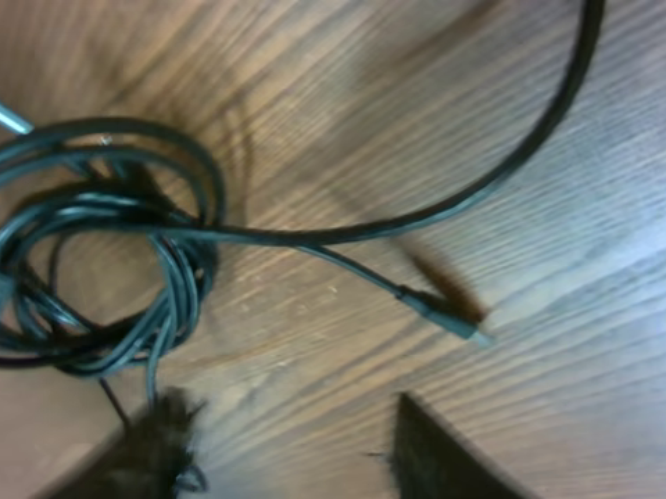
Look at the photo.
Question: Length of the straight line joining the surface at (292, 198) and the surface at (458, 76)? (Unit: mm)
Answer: 81

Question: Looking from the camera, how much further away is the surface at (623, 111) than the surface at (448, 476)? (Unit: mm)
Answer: 80

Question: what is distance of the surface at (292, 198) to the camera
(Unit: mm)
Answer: 193

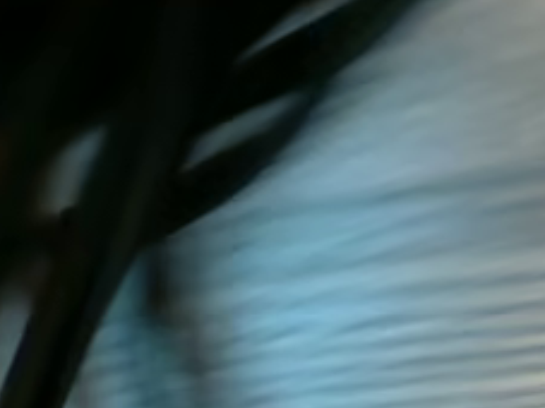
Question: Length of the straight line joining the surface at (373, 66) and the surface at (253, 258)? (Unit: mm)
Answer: 24

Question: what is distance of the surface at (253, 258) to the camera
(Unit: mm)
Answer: 86

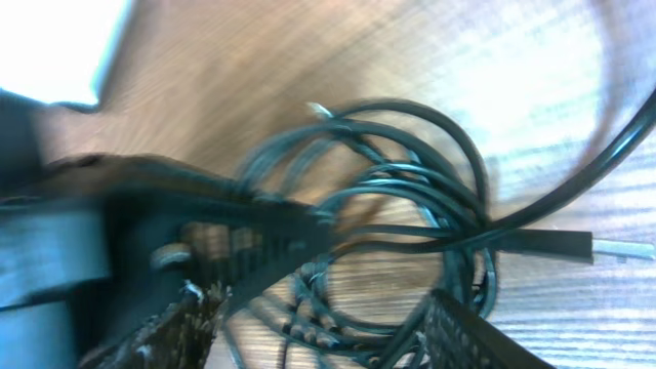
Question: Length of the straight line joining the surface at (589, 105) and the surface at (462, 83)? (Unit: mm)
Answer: 56

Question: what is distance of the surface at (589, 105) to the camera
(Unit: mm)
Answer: 148

